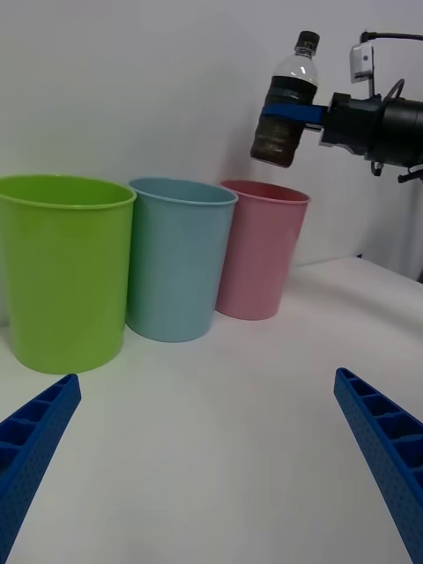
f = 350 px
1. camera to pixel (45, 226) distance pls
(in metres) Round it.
0.34 metres.
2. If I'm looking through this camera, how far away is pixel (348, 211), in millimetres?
937 millimetres.
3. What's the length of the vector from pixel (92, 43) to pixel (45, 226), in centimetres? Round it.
27 centimetres.
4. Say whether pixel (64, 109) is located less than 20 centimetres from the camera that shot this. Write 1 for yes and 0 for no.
0
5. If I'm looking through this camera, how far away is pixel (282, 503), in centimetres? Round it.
31 centimetres.
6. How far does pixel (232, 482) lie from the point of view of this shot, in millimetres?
318 millimetres.
